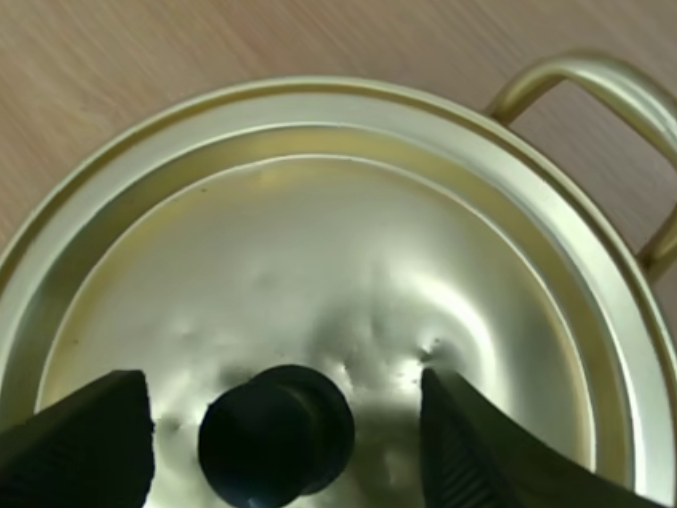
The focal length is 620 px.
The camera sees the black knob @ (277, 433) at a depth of 4.6 inches.
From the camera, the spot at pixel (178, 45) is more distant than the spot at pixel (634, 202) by 1.4 inches.
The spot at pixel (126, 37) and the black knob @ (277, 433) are 7.7 inches apart.
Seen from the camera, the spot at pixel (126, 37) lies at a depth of 9.9 inches.
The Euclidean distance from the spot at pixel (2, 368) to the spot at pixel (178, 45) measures 5.7 inches.
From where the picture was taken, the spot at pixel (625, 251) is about 5.5 inches away.
